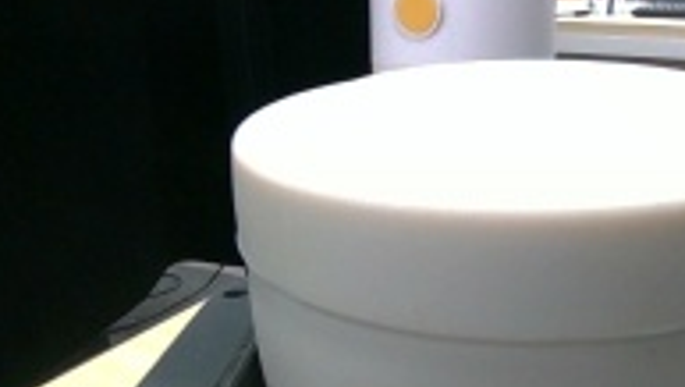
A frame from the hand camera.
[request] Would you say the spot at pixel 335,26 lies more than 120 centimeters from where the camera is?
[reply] yep
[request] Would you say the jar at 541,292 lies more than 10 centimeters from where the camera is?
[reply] nope
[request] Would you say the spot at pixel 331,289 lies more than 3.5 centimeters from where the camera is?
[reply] yep
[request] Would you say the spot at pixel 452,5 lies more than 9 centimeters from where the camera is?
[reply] yep
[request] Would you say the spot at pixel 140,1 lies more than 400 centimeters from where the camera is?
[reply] nope
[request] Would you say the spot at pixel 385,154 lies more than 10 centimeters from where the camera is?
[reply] nope
